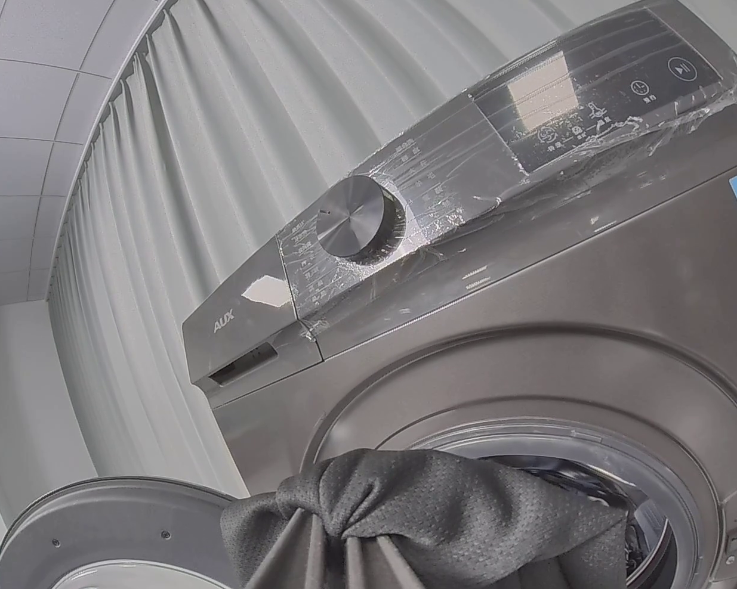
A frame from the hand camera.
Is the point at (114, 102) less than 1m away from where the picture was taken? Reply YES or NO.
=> NO.
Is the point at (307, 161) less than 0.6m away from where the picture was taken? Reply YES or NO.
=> NO.
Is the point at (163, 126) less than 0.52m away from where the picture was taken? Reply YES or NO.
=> NO.
